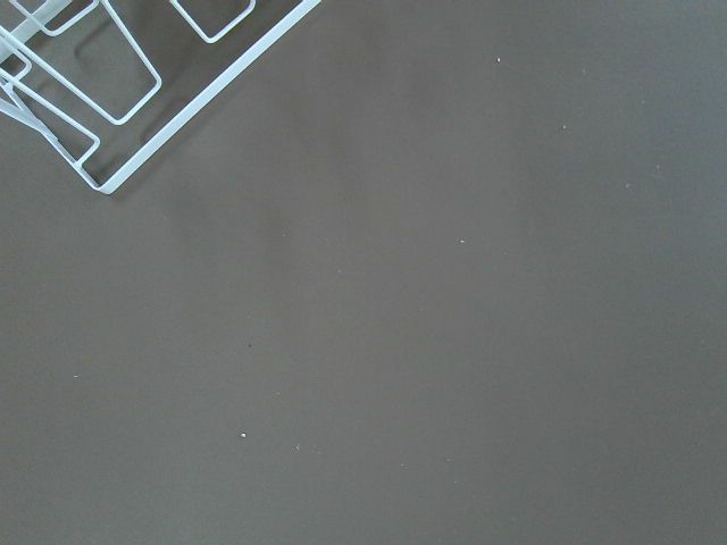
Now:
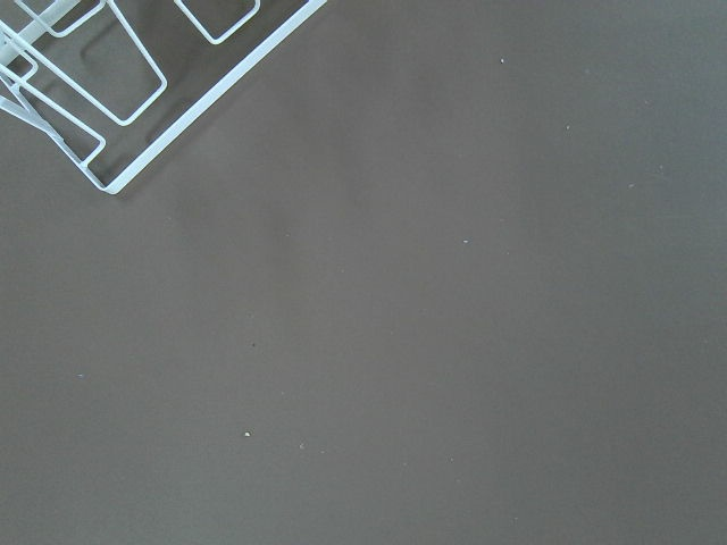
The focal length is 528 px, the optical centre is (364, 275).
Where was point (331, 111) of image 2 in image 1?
[326, 111]
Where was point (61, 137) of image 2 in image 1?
[55, 137]
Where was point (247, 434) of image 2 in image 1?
[243, 435]
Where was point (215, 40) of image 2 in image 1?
[209, 39]
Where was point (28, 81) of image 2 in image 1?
[22, 80]
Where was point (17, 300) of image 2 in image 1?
[11, 300]
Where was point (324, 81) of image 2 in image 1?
[319, 80]
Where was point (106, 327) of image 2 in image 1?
[100, 328]
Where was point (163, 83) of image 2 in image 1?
[157, 82]
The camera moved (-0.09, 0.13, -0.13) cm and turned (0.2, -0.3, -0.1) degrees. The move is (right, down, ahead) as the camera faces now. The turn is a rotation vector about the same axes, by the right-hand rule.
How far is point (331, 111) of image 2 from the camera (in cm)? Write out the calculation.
Same point in image 1: (326, 111)
Lens distortion: small
With the camera's turn undone = (326, 111) rotated by (-0.2, 0.3, 0.1) degrees = (329, 113)
Disparity in x = 329 - 331 = -2 px, too small to triangulate
Depth ≈ 37.5 cm
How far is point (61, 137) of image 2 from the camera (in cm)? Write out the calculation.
Same point in image 1: (55, 137)
Lens distortion: small
With the camera's turn undone = (55, 137) rotated by (-0.2, 0.3, 0.1) degrees = (59, 139)
Disparity in x = 59 - 61 = -2 px, too small to triangulate
Depth ≈ 37.8 cm
